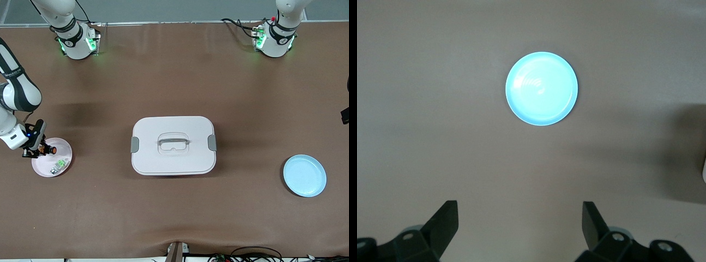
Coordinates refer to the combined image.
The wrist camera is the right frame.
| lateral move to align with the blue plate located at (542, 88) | right 33 mm |
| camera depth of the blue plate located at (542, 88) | 549 mm |
